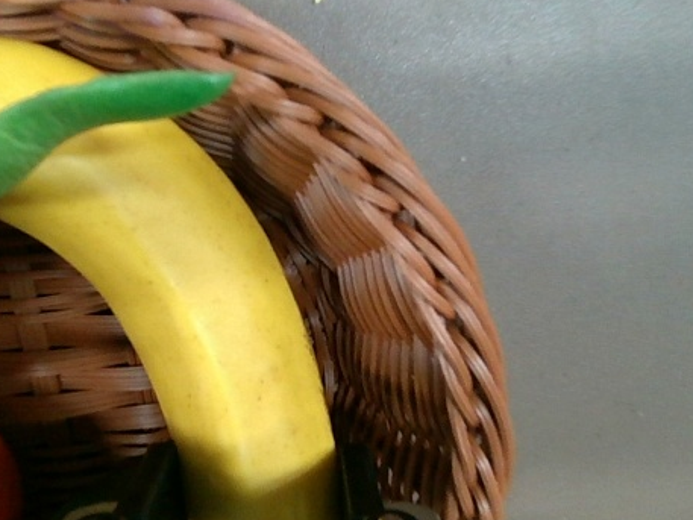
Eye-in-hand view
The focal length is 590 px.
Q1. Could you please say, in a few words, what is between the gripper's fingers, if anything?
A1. A yellow banana

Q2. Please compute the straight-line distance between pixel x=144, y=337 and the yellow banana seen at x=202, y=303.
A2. My estimate is 1.7 centimeters.

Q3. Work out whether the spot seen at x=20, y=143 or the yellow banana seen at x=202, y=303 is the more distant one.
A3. I'd go with the yellow banana.

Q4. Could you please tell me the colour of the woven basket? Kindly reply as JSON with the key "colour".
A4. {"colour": "brown"}

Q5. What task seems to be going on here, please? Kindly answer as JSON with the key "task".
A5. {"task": "picking up or placing a fruit at a basket"}

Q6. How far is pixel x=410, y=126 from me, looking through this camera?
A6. Maybe 18.5 centimeters.

